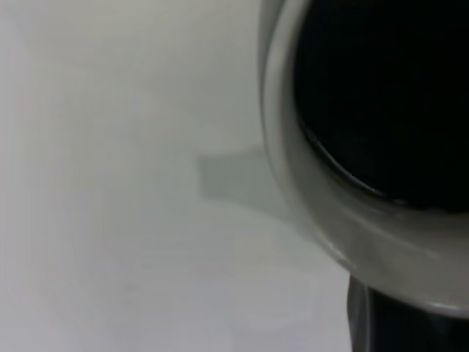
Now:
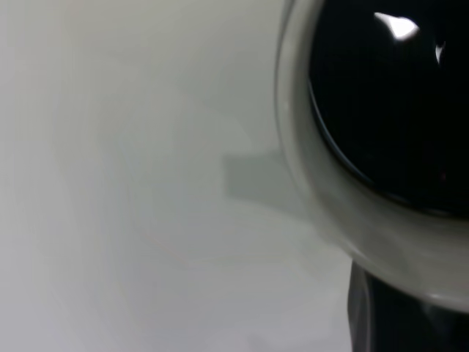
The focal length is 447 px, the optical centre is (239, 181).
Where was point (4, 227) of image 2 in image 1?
out of view
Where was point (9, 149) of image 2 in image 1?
out of view
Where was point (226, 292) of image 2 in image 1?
out of view
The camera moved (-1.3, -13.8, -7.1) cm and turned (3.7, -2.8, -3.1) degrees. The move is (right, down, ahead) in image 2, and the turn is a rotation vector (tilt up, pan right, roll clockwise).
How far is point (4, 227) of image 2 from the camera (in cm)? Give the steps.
Match in image 1: out of view, so can't triangulate
Depth by eye ≈ 25.1 cm
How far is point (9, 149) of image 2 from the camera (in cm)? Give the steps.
Match in image 1: out of view, so can't triangulate
Depth by eye ≈ 22.6 cm
